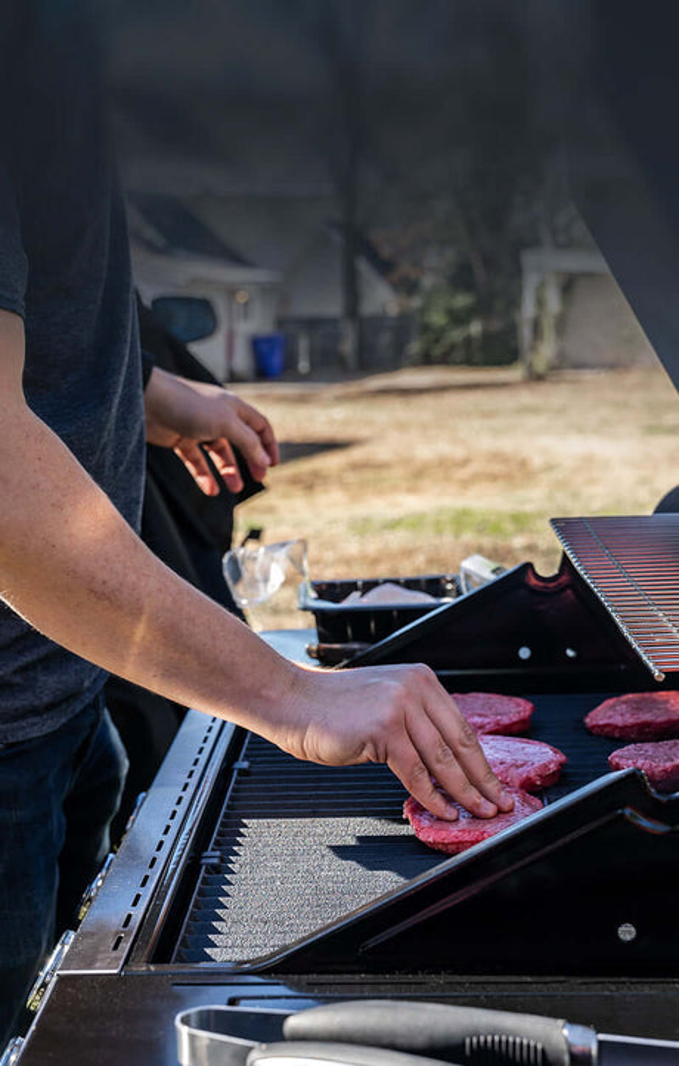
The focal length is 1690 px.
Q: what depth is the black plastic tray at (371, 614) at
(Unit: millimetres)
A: 1766 millimetres
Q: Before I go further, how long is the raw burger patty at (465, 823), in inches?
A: 4.0 inches
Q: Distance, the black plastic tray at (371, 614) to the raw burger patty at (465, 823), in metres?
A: 0.447 metres
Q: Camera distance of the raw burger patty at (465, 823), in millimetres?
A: 1349 millimetres
